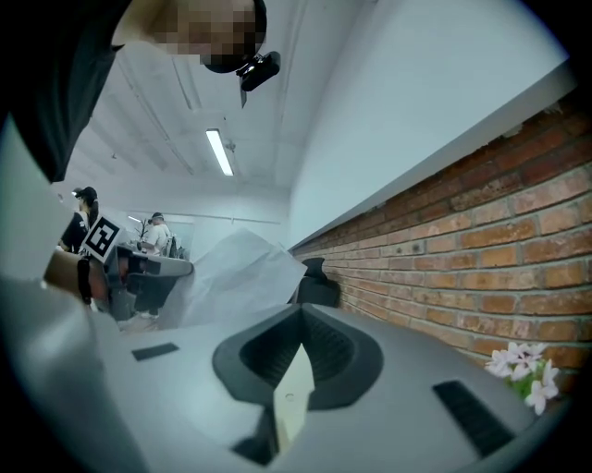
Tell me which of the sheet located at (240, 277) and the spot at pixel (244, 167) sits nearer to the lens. The sheet located at (240, 277) is the nearer one.
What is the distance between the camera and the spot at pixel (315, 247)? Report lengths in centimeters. It's 168.3 centimeters away.
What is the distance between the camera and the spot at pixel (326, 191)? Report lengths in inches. About 42.6 inches from the camera.
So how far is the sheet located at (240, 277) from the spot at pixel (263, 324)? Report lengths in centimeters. They're about 19.5 centimeters apart.
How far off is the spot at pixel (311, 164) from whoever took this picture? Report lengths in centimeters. Its depth is about 164.4 centimeters.
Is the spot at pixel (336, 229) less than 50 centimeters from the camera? no
